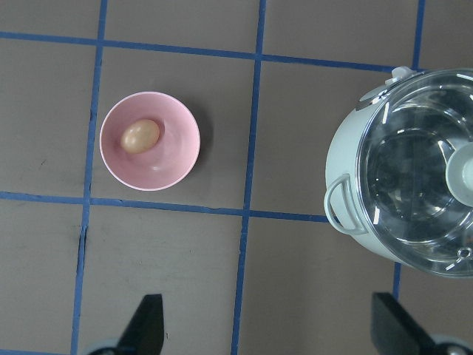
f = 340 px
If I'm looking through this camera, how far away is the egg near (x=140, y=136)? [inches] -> 19.3in
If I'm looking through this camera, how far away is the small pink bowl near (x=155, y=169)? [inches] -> 20.0in
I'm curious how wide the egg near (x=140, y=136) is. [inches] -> 2.3in
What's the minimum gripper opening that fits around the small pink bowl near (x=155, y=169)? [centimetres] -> 13.5cm
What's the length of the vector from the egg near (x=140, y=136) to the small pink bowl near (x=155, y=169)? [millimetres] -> 53mm
